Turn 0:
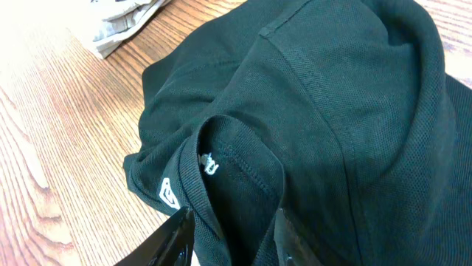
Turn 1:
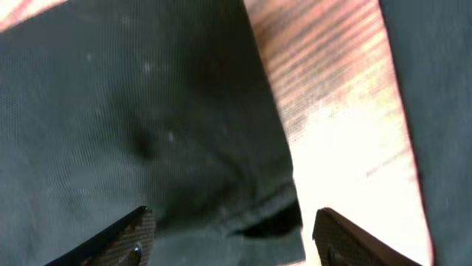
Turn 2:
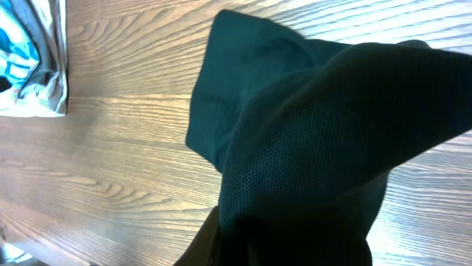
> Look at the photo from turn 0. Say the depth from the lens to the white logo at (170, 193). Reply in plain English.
The depth is 13 centimeters.
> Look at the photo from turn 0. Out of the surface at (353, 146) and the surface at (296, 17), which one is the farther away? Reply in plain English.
Farther: the surface at (296, 17)
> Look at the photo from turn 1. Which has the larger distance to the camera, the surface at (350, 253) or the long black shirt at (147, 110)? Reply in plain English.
The long black shirt at (147, 110).
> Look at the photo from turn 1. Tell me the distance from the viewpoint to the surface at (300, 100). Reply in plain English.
I'd say 11 centimeters.
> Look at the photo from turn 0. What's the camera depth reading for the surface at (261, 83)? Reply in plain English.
Somewhere near 13 centimeters.
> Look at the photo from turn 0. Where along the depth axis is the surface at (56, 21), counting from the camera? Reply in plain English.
Depth: 35 centimeters.
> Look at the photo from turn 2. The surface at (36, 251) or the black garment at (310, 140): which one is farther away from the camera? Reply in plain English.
The surface at (36, 251), it's more distant.
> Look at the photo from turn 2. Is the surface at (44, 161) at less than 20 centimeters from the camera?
no
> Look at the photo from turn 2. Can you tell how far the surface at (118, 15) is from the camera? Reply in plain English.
Its depth is about 37 centimeters.
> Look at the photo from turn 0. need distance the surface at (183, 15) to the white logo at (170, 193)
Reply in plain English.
It's about 19 centimeters.
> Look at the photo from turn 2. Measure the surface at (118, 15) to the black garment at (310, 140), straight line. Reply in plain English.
My estimate is 40 centimeters.
